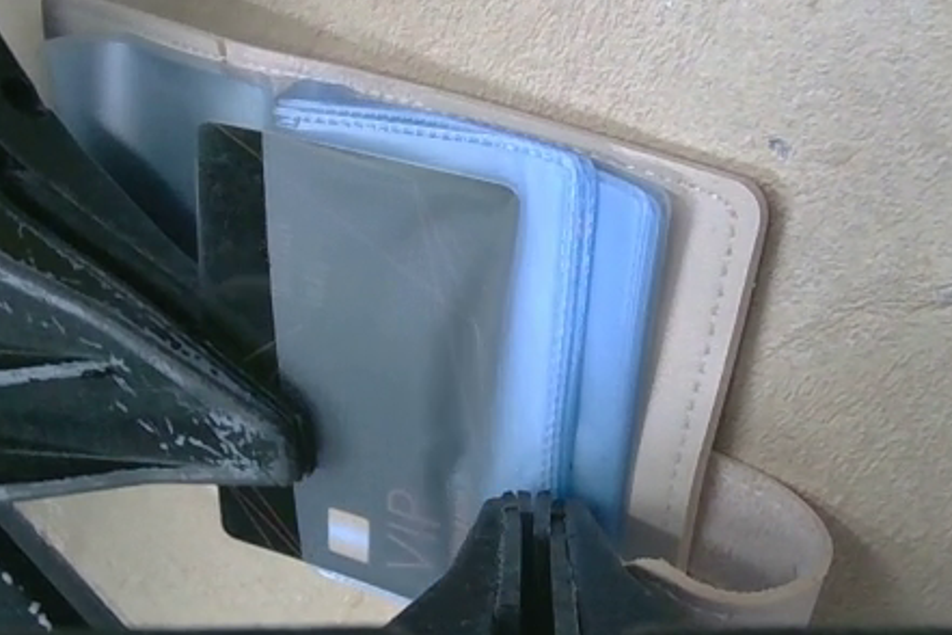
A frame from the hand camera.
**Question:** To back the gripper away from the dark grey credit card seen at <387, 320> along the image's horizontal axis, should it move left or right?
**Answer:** right

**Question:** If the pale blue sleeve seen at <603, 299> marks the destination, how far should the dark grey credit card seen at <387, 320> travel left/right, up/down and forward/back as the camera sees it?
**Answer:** right 33 millimetres, up 3 millimetres, back 17 millimetres

